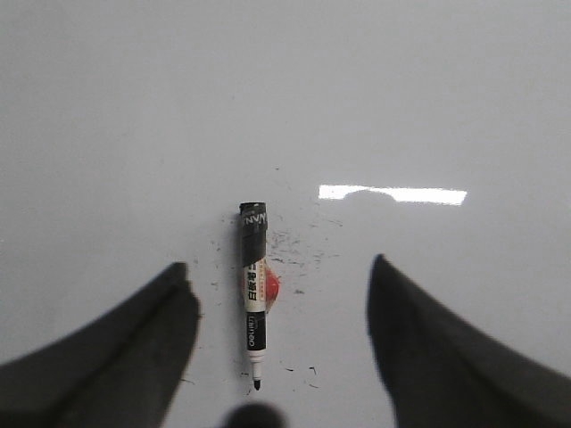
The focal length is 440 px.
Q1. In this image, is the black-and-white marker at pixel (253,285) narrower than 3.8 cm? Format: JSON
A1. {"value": true}

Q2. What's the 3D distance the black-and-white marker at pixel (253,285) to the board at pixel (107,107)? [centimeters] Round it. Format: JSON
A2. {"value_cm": 18}

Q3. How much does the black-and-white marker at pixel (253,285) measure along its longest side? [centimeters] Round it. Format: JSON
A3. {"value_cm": 14}

